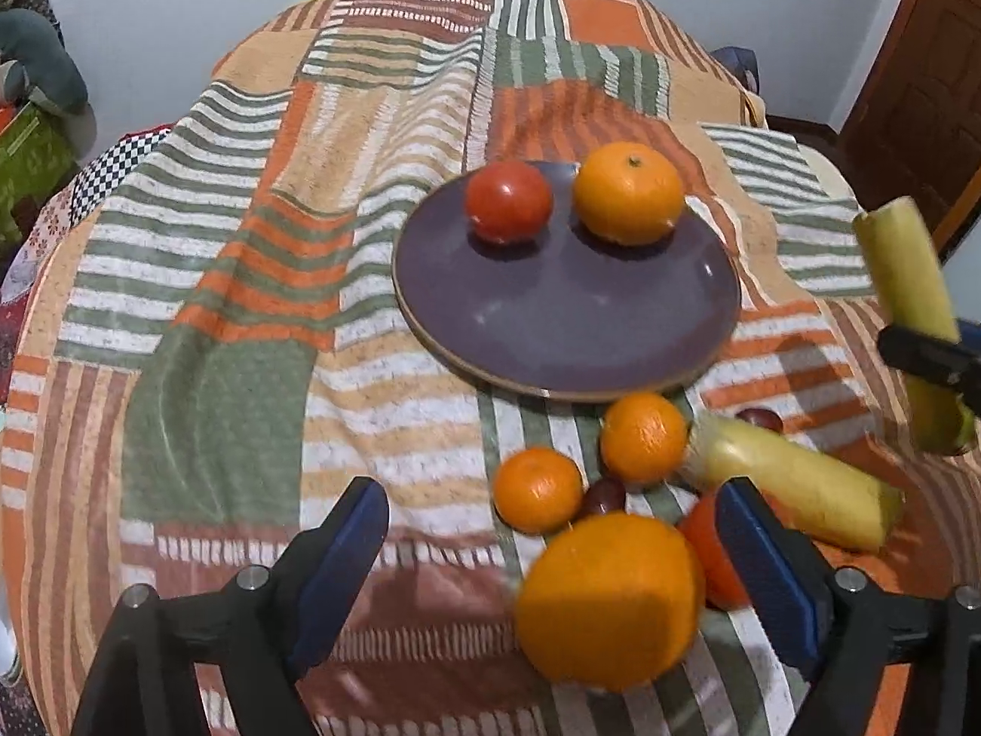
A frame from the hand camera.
At which pixel can you see a purple plate, and how far away, in m? Answer 'not visible' if you can't see it.
(x=568, y=317), 0.237m
Where in the image do you see a dark plum, and how far from the camera (in m)? Answer 'not visible' if you can't see it.
(x=602, y=495), 0.172m
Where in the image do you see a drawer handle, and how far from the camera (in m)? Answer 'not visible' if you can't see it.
not visible
Let's figure out how wide the tomato at (x=509, y=200) is. In m, please. Answer 'not visible' if you can't see it.
0.047
The orange at (x=629, y=194) — depth (m)? Answer 'not visible' if you can't see it.
0.241
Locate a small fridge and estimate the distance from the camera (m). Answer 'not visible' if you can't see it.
not visible
